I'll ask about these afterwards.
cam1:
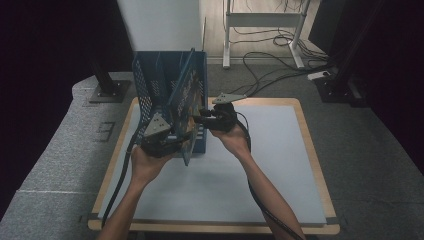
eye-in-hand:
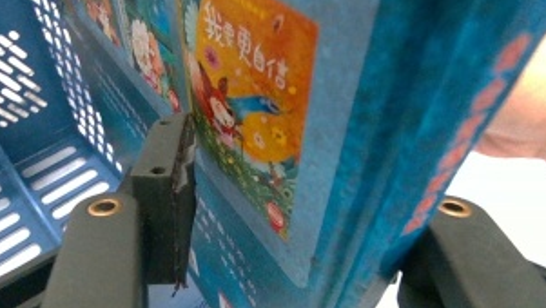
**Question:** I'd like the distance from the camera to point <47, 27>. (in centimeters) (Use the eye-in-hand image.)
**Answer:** 31.3 cm

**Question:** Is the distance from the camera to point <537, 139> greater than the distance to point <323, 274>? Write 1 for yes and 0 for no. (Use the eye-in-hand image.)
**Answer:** 1

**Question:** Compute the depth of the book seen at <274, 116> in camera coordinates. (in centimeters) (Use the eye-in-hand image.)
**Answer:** 6.9 cm

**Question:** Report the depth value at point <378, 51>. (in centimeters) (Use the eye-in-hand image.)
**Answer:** 4.6 cm

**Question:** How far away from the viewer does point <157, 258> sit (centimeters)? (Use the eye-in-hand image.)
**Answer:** 8.2 cm

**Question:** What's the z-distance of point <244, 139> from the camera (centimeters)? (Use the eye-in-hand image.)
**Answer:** 8.3 cm

